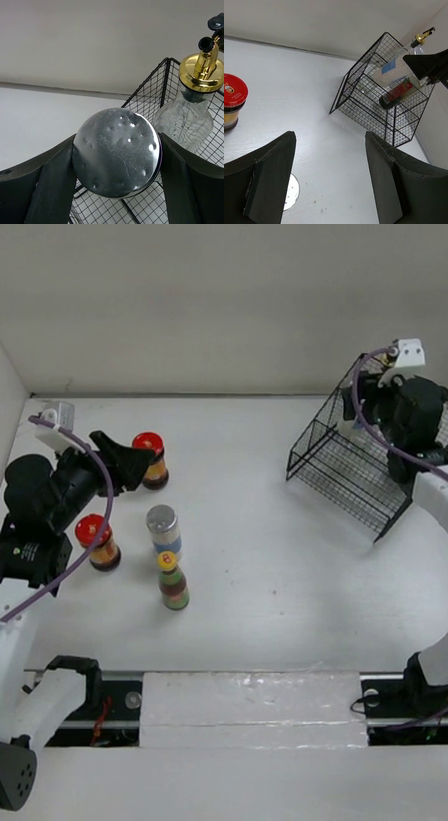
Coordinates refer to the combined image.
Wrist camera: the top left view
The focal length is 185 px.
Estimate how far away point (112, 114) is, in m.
0.124
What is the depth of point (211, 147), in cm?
41.1
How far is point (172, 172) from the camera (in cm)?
10.1
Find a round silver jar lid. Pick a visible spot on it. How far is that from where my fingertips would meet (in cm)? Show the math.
Where the fingertips would meet: pixel (119, 137), depth ≈ 14.9 cm
Round silver jar lid: pixel (116, 151), depth ≈ 11.5 cm
Forward = object depth − fingertip depth = 11.5 − 14.9 = -3.4 cm
Right of the fingertips ≈ -0.1 cm
Down from the fingertips ≈ 0.5 cm
Distance = √(forward² + right² + down²) = √((-3.4)² + (-0.1)² + 0.5²) = 3.4 cm
